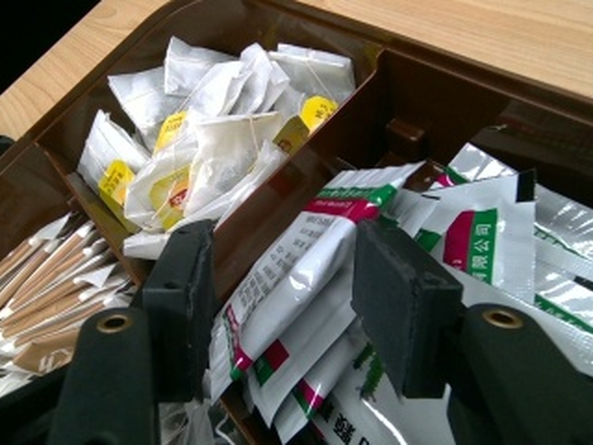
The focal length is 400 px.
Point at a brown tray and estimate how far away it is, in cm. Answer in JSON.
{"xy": [430, 97], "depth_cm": 14.7}
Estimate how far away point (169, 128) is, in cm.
19.2
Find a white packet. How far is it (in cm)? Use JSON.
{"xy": [297, 349], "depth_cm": 12.1}
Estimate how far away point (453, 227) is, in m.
0.12
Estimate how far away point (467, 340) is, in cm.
6.3
